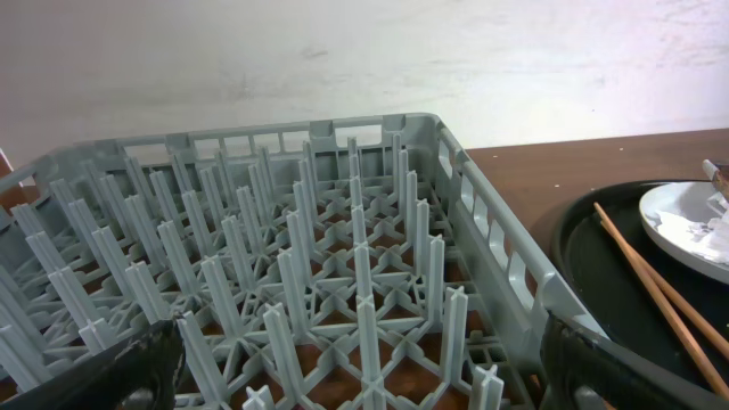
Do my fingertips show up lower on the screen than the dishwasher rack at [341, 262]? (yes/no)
Yes.
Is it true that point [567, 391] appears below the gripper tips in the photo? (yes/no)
Yes.
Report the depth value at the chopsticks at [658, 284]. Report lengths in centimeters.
Roughly 32 cm.
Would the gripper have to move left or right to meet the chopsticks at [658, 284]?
Right.
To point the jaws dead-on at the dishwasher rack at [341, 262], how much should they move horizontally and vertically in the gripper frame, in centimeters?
Left: 2 cm and down: 13 cm.
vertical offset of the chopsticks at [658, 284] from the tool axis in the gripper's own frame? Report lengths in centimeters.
Down: 13 cm.
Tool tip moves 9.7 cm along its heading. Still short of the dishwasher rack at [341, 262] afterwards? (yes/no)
Yes.
